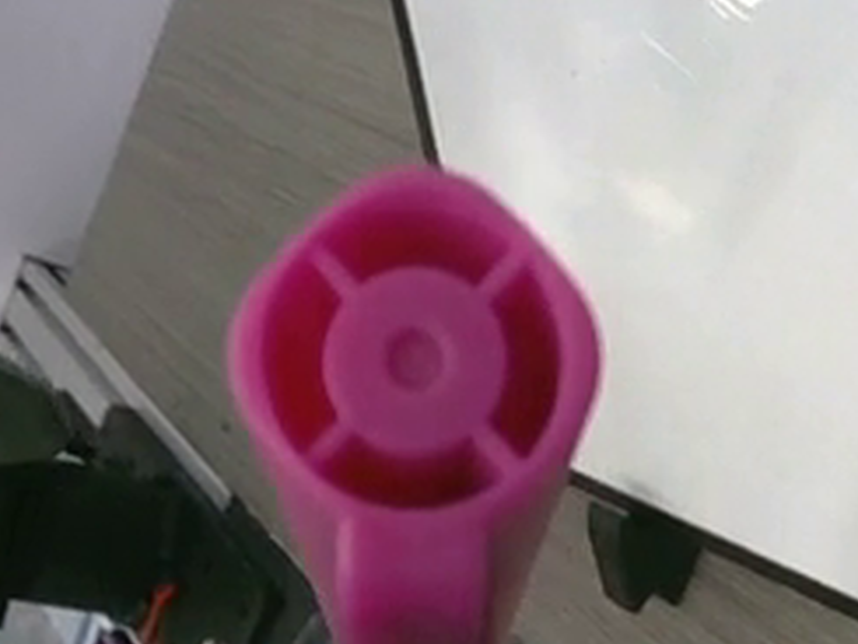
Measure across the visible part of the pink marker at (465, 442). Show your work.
True span ≈ 1.7 cm
Edges: (283, 515), (592, 392)
Span in pixels = √((592 − 283)² + (515 − 392)²) = 333 px
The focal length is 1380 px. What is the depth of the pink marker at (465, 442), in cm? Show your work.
Depth = focal length × true span / span in pixels = 1380 × 1.7 / 333 = 7.0 cm
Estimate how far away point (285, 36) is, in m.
0.62
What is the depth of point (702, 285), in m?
0.29
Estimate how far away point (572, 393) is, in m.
0.07
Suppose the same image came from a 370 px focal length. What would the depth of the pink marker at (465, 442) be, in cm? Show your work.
Depth = focal length × true span / span in pixels = 370 × 1.7 / 333 = 1.9 cm
